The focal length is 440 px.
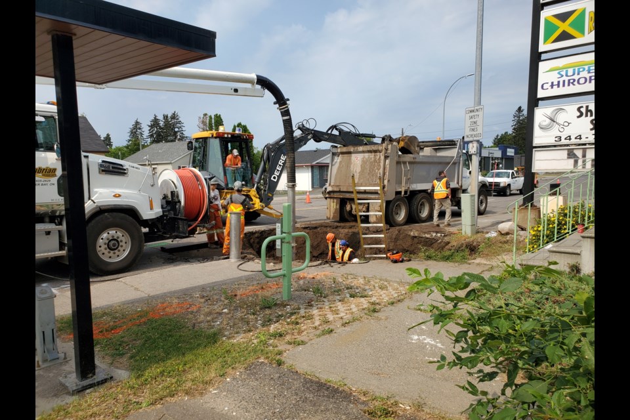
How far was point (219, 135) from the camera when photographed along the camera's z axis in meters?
14.1

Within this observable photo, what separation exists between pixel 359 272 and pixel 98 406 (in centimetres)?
524

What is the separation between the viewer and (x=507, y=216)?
15.9 metres

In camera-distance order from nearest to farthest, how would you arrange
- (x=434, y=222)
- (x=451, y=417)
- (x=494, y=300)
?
(x=451, y=417) < (x=494, y=300) < (x=434, y=222)

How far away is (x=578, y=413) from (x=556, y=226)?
679cm

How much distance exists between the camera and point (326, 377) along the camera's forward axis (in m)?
3.81

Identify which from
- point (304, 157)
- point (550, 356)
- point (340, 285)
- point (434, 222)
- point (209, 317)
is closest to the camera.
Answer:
point (550, 356)

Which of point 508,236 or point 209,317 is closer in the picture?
point 209,317

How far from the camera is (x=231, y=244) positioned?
897 cm

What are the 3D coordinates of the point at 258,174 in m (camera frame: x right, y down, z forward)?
(-1.78, -1.12, 13.88)

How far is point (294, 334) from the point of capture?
192 inches

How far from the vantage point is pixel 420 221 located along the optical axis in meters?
14.4

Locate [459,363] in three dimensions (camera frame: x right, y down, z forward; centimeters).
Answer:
(70, 75, 216)

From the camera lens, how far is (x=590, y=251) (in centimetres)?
582

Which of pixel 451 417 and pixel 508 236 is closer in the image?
pixel 451 417

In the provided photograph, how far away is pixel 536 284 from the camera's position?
2.54 metres

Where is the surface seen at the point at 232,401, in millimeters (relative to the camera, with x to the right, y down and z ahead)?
(-637, 1479, 3422)

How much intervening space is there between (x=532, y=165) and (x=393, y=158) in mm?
4243

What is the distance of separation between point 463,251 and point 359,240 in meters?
3.00

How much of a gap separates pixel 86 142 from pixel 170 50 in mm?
15647

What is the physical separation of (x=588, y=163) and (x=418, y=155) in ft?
20.3

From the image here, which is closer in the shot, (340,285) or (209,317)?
(209,317)

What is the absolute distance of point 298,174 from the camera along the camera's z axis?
50.4m
